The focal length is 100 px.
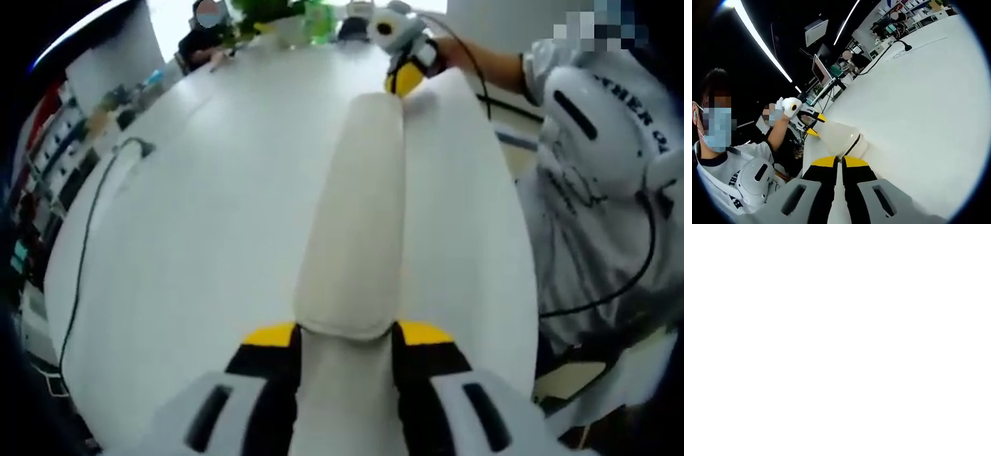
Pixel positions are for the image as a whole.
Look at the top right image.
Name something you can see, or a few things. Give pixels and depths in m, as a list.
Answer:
- case [839, 137]: 0.144 m

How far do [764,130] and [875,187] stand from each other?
5054 millimetres

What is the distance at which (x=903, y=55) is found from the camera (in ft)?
0.944

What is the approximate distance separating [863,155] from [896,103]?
107mm

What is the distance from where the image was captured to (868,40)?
393.2 centimetres

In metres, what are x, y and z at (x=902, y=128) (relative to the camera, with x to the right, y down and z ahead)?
(0.083, 0.022, 0.112)

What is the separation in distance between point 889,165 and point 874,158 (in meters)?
0.028

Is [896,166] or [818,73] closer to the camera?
[896,166]

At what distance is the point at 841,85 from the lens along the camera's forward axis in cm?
89.4

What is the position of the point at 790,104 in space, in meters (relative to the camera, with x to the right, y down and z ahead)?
(-0.180, -0.029, 0.327)

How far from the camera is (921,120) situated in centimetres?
9.2

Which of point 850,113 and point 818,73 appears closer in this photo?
point 850,113

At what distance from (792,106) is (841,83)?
25.21 inches

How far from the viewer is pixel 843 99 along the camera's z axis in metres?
0.539

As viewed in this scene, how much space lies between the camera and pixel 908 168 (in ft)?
0.221

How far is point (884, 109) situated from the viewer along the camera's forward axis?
18.0cm

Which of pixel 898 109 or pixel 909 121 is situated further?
pixel 898 109

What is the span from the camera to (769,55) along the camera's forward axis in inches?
65.35
